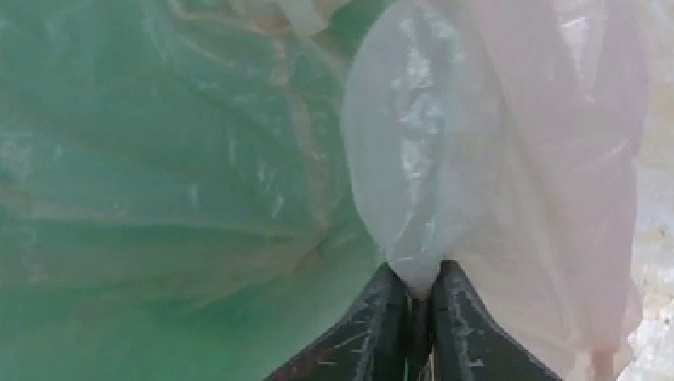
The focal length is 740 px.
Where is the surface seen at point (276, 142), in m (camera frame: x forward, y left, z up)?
(0.328, 0.025, 0.021)

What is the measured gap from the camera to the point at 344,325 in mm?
106

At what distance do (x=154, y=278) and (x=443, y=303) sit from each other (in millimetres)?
232

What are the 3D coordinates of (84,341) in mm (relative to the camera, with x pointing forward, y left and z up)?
(312, 100, -60)

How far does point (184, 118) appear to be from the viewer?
317 millimetres

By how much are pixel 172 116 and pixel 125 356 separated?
3.98 inches

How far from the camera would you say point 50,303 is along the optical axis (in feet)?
1.006

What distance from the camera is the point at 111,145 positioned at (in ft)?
1.014

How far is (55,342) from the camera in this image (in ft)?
1.003

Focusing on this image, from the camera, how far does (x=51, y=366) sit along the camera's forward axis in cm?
30.3

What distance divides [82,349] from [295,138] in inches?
4.75

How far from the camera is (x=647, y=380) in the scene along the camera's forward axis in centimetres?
36.2

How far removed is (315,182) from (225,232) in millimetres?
45

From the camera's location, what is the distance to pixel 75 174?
0.995 feet

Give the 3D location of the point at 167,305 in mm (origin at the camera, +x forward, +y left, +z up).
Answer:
(332, 72, -49)

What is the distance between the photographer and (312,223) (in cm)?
34.4

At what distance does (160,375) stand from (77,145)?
0.336ft
